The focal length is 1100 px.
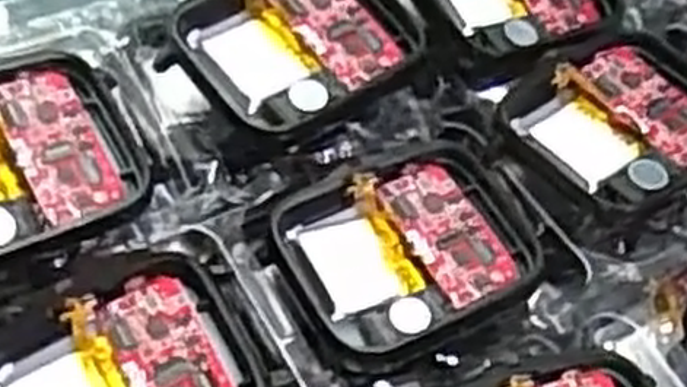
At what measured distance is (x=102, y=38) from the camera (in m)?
0.22

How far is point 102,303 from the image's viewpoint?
0.607 ft

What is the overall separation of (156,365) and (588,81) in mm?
101

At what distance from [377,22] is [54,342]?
8.8 cm

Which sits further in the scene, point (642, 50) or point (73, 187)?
point (642, 50)

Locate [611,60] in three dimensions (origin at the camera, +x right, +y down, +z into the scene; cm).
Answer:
(5.4, -2.7, 22.1)

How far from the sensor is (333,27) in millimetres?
221

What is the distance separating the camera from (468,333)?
0.19 m

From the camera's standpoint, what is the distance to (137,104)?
0.22m

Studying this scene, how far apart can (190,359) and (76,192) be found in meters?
0.04

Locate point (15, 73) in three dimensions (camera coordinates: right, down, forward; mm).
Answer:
(-59, -21, 205)

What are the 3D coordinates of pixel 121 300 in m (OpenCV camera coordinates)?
(-0.037, 0.018, 0.185)

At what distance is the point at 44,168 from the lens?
19.9 centimetres

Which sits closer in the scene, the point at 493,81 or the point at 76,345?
the point at 76,345

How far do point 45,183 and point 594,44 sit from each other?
4.33 inches

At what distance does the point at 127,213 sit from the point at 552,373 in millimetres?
78

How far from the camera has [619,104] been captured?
215 mm

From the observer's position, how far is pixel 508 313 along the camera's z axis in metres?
0.19

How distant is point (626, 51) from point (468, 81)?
33 mm

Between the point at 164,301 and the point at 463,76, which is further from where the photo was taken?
the point at 463,76

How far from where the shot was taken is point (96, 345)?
182mm
